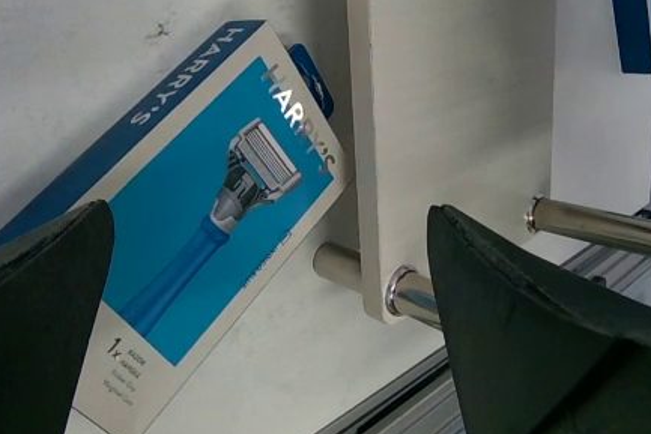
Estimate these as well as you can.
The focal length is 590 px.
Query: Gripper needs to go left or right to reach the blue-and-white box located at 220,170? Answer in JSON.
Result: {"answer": "left"}
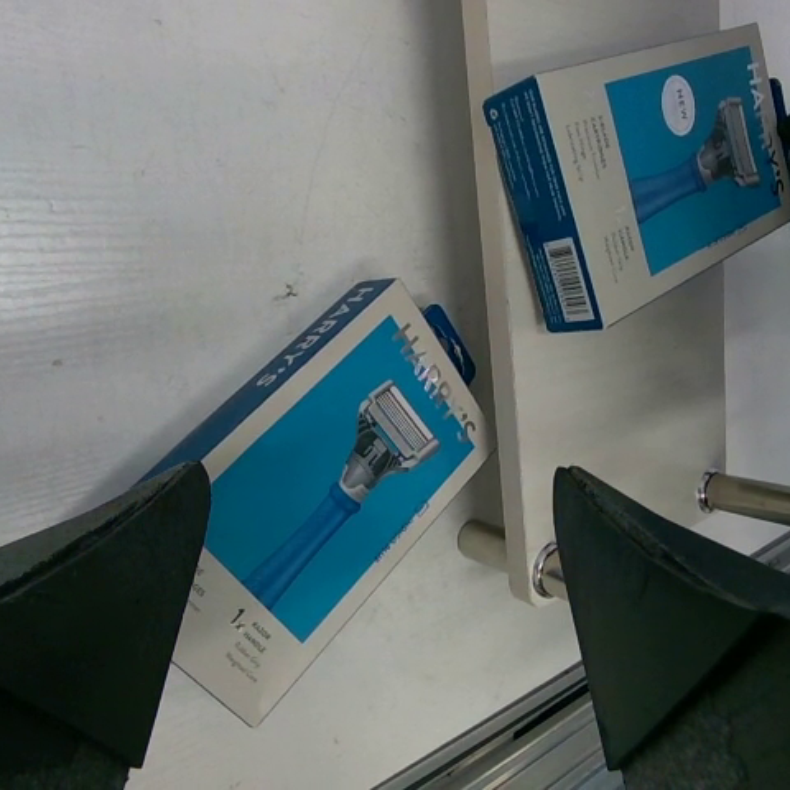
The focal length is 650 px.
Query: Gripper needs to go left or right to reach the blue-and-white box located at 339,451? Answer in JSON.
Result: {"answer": "left"}
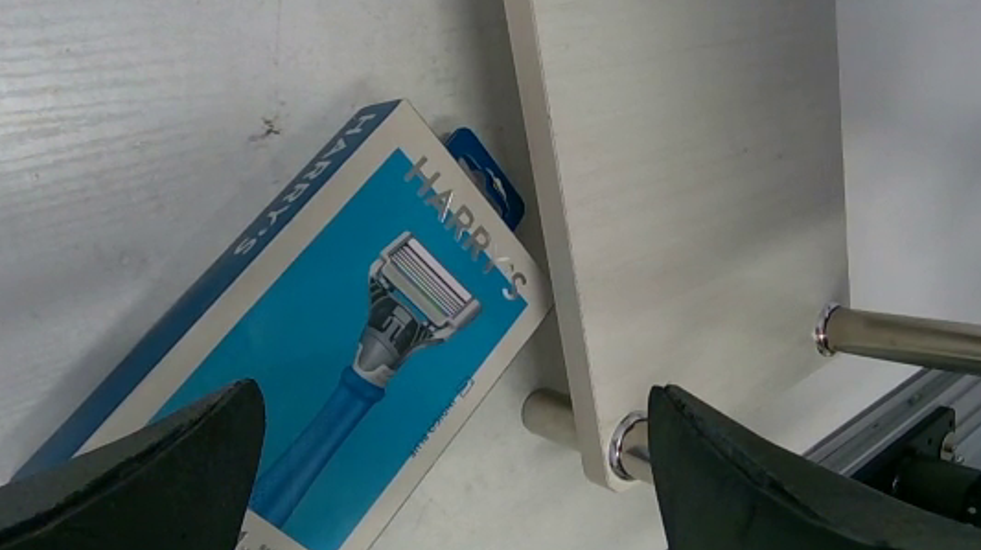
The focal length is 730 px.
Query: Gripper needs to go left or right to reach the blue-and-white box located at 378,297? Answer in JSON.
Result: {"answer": "left"}
